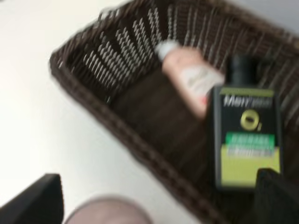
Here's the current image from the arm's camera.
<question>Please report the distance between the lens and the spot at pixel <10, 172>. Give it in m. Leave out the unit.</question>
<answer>0.322</answer>
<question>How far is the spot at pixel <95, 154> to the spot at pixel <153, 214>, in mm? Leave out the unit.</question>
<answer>94</answer>
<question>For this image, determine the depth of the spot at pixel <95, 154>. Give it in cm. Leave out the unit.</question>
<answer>32.3</answer>
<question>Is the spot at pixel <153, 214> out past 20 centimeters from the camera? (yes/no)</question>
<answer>yes</answer>
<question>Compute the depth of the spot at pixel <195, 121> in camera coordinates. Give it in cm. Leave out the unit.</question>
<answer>33.5</answer>
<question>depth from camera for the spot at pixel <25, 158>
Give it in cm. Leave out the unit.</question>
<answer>32.9</answer>
